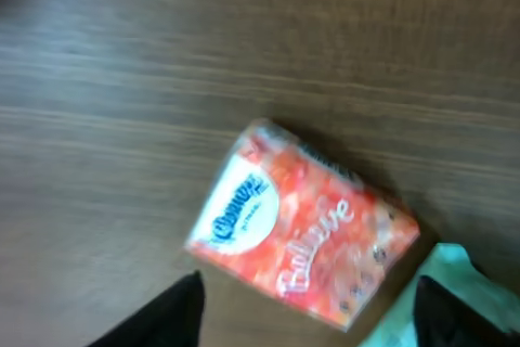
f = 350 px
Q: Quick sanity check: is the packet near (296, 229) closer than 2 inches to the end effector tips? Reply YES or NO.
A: YES
